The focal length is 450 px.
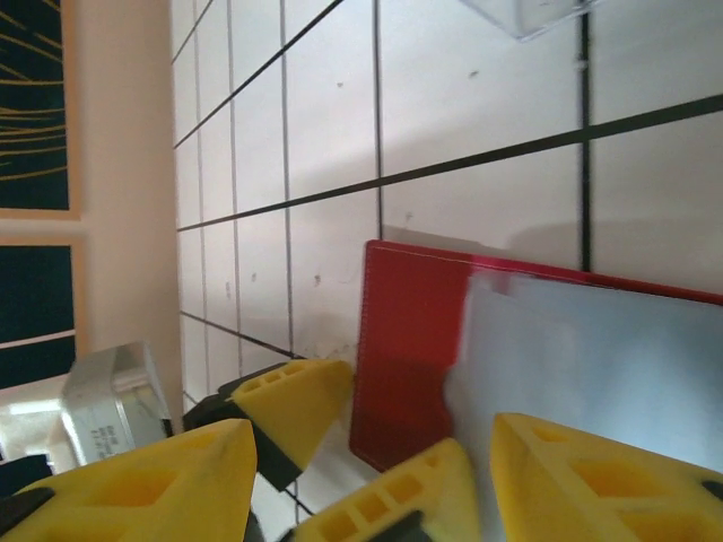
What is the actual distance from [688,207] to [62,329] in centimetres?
63.0

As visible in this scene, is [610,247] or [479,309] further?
[479,309]

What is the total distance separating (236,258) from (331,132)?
172 mm

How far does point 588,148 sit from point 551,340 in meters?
0.06

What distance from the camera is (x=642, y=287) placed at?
119 millimetres

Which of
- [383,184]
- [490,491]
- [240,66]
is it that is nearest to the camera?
[490,491]

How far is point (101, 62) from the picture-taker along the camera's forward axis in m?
0.56

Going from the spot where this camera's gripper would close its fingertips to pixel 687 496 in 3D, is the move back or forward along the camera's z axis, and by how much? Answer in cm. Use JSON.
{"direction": "back", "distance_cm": 3.4}

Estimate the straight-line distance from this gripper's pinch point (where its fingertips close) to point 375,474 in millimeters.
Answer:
148

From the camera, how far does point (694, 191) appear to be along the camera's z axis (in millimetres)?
109

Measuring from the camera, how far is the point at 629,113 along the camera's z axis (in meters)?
0.12

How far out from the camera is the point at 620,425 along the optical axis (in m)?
0.12

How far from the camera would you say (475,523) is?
14.3cm

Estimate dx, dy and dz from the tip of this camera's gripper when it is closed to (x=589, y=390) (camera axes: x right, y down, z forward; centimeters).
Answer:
(6.6, 0.0, 3.8)

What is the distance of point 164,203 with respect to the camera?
0.59 meters

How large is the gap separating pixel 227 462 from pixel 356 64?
0.20 metres

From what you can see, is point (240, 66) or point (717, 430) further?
point (240, 66)

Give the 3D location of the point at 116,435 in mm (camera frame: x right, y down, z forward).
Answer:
(-73, 48, 132)

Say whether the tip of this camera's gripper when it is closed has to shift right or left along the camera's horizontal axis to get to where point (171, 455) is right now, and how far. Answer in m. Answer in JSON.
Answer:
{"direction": "left", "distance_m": 0.034}

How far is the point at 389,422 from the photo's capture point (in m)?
0.21

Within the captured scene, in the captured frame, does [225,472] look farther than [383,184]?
No

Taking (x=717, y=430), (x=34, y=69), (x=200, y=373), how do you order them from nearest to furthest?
(x=717, y=430)
(x=200, y=373)
(x=34, y=69)

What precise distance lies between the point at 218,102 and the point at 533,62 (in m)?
0.33

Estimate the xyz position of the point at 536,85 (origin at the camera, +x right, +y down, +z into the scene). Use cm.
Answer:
(5.6, -6.1, 14.2)

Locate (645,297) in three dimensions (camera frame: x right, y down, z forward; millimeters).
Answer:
(76, 6, 117)

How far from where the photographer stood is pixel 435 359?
0.18 meters

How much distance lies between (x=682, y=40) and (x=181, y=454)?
145 mm
